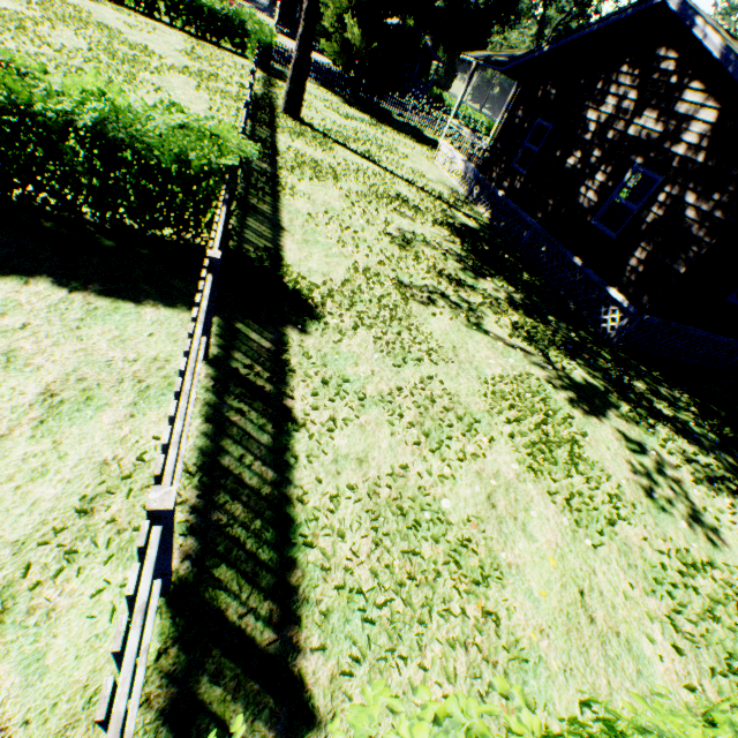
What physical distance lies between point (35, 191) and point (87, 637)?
17.3 feet

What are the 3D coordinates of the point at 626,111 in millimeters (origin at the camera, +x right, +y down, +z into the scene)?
(6903, -6903, 9883)

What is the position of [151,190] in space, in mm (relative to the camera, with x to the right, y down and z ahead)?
(-2844, -2331, 4828)

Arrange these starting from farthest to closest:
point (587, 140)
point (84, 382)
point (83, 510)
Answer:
point (587, 140), point (84, 382), point (83, 510)

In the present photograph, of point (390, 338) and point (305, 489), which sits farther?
point (390, 338)

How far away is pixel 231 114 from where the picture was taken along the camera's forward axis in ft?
41.0

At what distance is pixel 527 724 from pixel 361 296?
6.20 meters

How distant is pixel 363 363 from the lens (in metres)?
5.46

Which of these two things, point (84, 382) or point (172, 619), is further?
point (84, 382)

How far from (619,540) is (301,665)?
14.0ft

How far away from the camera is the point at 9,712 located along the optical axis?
2.09 metres

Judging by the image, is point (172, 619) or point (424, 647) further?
point (424, 647)

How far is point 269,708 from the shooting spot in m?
2.47

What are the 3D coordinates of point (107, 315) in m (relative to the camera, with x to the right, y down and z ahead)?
(-3.11, -0.64, 4.39)

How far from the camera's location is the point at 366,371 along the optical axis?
5344mm

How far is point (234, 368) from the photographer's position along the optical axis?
4.48 metres

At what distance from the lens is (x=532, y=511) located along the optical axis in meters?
4.50

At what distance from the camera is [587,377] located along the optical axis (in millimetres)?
7793

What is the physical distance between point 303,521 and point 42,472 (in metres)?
2.17

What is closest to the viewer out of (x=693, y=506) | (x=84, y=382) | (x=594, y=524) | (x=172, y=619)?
(x=172, y=619)

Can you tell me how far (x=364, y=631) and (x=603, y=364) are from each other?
26.7 ft

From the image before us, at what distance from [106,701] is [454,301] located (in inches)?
302

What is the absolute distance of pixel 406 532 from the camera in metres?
3.76
